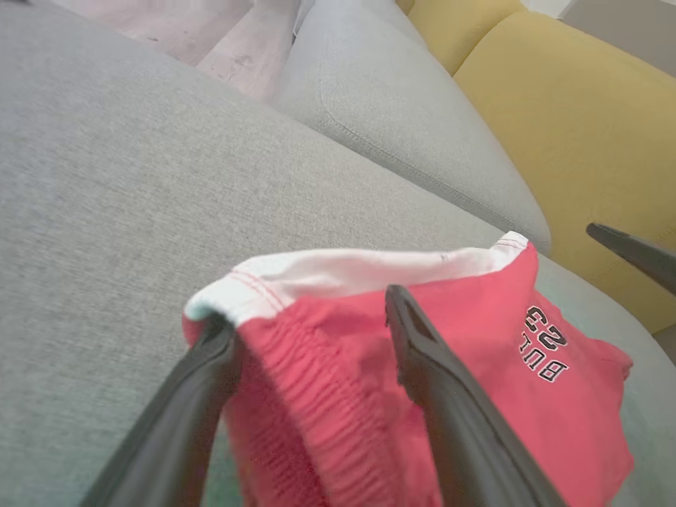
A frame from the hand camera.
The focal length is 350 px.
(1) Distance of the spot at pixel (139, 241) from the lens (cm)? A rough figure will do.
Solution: 15 centimetres.
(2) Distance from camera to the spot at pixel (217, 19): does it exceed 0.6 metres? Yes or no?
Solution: Yes.
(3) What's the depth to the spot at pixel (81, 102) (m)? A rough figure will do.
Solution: 0.19 metres.
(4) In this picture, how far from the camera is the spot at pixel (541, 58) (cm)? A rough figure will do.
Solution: 102 centimetres.
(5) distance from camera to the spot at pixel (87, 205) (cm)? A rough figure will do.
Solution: 15 centimetres.
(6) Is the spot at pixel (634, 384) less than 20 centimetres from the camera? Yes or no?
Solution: No.
